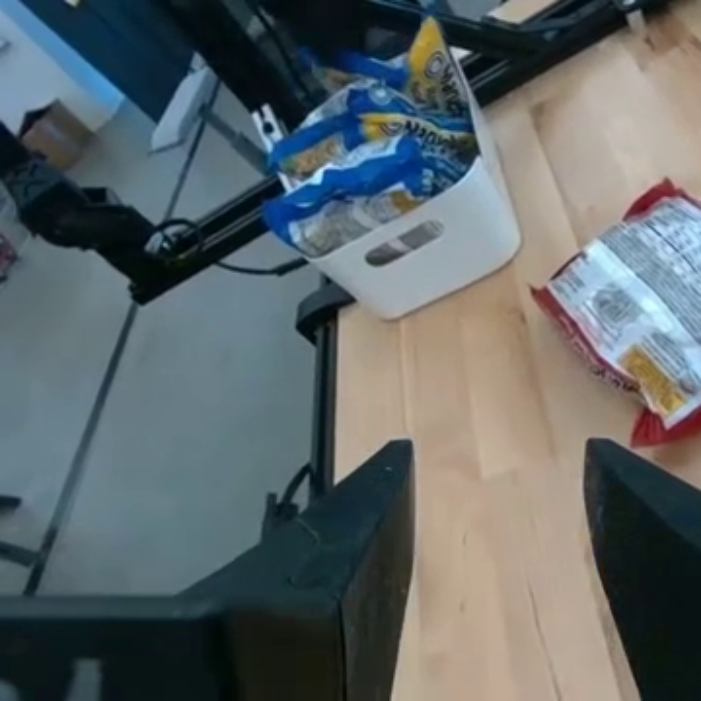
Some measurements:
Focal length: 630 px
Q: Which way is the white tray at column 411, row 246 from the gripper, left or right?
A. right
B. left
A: B. left
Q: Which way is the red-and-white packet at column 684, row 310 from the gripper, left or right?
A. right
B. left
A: A. right
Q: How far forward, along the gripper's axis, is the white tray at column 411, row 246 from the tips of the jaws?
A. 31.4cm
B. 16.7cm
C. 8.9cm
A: A. 31.4cm
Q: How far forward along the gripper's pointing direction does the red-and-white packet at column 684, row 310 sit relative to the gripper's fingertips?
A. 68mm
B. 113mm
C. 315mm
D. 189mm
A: D. 189mm
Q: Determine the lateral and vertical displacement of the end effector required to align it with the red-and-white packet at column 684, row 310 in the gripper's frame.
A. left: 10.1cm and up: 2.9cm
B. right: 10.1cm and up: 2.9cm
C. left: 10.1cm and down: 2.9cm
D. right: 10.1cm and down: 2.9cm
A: D. right: 10.1cm and down: 2.9cm
